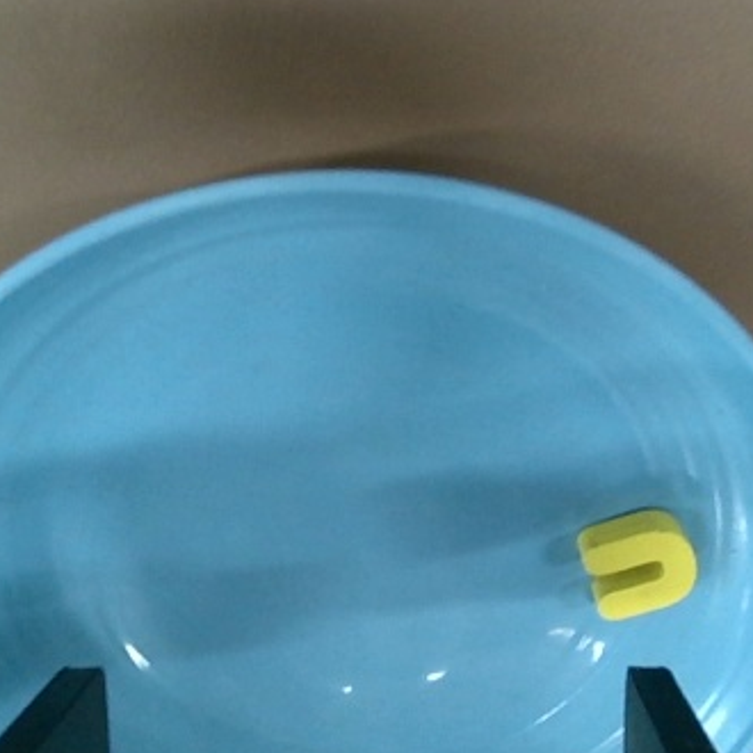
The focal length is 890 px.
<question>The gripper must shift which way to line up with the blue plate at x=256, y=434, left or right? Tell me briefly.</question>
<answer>Hmm, left.</answer>
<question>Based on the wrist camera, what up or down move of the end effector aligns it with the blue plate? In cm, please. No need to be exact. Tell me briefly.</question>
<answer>Nudge it 4 centimetres up.</answer>
